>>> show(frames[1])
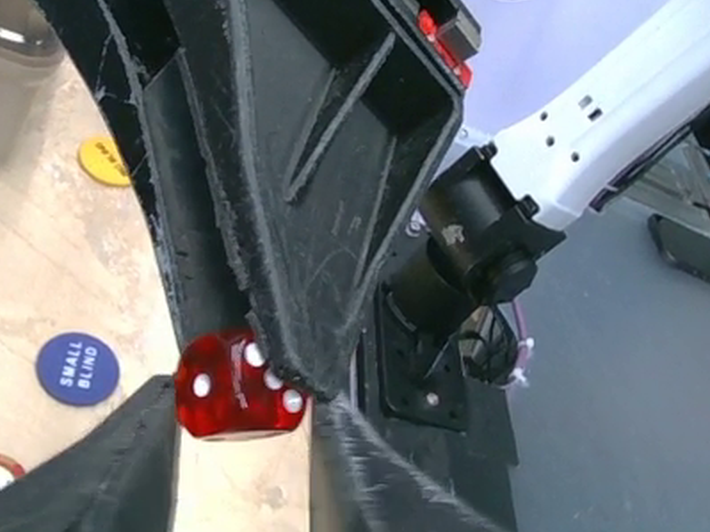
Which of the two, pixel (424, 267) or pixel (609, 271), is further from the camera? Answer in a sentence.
Given pixel (424, 267) and pixel (609, 271), the farther one from the lens is pixel (609, 271).
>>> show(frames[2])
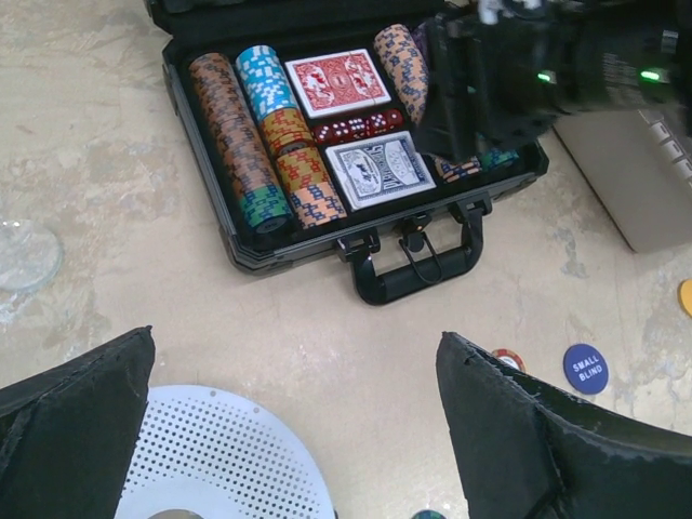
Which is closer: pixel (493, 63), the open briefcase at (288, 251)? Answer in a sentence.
In the comparison between pixel (493, 63) and the open briefcase at (288, 251), the closer to the camera is pixel (493, 63).
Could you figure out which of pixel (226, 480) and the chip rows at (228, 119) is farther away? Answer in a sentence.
From the camera's viewpoint, the farther of pixel (226, 480) and the chip rows at (228, 119) is the chip rows at (228, 119).
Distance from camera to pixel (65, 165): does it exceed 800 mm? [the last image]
No.
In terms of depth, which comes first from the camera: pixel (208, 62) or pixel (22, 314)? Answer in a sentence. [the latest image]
Checking pixel (208, 62) against pixel (22, 314), the one with less depth is pixel (22, 314).
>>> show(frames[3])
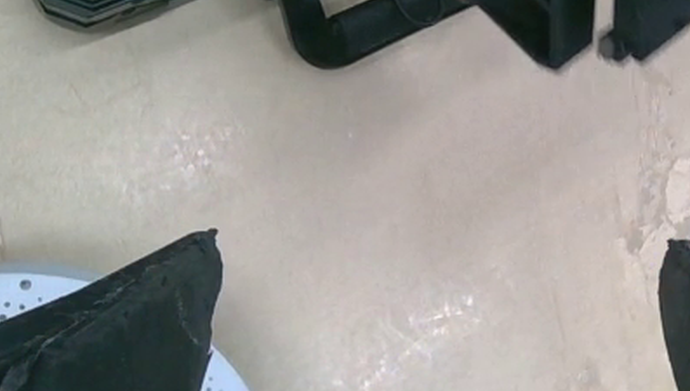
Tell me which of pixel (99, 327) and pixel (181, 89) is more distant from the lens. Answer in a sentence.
Out of pixel (99, 327) and pixel (181, 89), the one further from the camera is pixel (181, 89).
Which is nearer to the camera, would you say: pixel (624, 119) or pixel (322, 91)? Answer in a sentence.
In this photo, of pixel (624, 119) and pixel (322, 91), the one closer to the camera is pixel (322, 91).
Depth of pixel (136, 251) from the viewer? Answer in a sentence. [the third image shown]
From where the picture was taken, pixel (136, 251) is about 358 mm away.
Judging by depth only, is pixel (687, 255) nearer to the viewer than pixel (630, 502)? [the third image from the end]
No.
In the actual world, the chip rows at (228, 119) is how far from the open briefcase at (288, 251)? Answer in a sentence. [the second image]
The chip rows at (228, 119) and the open briefcase at (288, 251) are 128 mm apart.
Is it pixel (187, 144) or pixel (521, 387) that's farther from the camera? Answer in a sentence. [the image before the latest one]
Ranking pixel (187, 144) and pixel (521, 387) by depth, the farther comes out as pixel (187, 144).
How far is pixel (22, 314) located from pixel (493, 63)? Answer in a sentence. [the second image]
The distance separating pixel (22, 314) and pixel (493, 63) is roughly 374 mm.
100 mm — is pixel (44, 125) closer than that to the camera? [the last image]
No.
